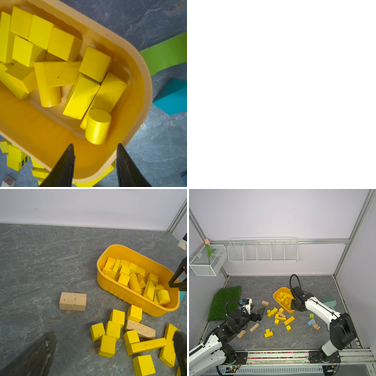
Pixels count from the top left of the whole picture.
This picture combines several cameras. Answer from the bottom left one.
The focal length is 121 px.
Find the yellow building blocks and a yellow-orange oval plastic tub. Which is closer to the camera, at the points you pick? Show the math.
Yellow building blocks: at (143, 365), depth ~ 23.3 cm
Yellow-orange oval plastic tub: at (123, 293), depth ~ 32.1 cm
Depths: 23.3 < 32.1
Closer to the camera: yellow building blocks
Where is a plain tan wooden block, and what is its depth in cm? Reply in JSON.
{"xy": [140, 330], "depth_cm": 29.4}
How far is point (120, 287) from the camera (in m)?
0.310
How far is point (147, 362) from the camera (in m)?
0.237
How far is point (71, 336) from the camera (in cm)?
26.0
